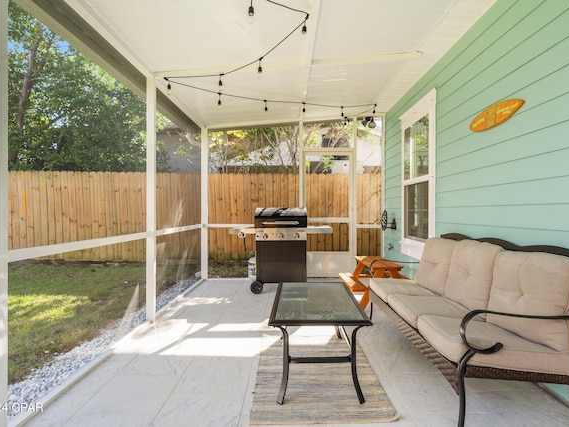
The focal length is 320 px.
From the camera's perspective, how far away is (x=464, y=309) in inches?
89.6

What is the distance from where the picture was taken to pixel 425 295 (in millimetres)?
2654

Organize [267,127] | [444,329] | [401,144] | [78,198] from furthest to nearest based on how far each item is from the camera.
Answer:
[267,127], [401,144], [78,198], [444,329]

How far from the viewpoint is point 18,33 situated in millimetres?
1778

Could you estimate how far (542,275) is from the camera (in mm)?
1741

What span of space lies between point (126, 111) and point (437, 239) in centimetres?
311

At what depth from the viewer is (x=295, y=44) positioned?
2903 mm

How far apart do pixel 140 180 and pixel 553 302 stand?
128 inches

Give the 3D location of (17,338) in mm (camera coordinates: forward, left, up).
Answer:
(1800, 1460, -684)

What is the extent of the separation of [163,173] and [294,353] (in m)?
2.42

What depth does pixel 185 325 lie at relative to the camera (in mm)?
3265

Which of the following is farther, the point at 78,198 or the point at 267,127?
the point at 267,127

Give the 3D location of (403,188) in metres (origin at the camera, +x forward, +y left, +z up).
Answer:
(4.40, -1.63, 0.34)

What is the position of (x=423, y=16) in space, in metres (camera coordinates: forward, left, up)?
(2.57, -1.12, 1.58)

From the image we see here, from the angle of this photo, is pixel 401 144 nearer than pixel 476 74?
No

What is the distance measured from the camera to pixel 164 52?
289 cm

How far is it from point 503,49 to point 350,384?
8.63 ft

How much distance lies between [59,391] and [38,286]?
686mm

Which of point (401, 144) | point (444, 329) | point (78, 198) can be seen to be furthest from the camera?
point (401, 144)

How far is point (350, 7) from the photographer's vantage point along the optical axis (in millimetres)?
2399

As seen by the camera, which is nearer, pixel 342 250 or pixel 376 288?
pixel 376 288

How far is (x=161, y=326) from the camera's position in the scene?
325 centimetres

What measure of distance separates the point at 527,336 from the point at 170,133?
389 centimetres
